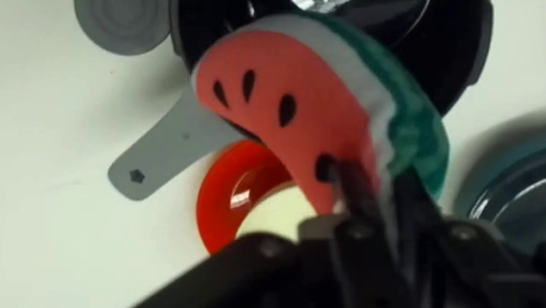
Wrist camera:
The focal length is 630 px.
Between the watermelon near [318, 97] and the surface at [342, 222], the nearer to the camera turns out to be the surface at [342, 222].
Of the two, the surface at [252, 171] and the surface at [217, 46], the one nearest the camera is the surface at [217, 46].
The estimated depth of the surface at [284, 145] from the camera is 18 centimeters.
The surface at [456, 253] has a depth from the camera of 12 centimeters.
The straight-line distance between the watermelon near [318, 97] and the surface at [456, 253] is 6 centimeters.
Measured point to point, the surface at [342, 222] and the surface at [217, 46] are 9 centimeters apart.
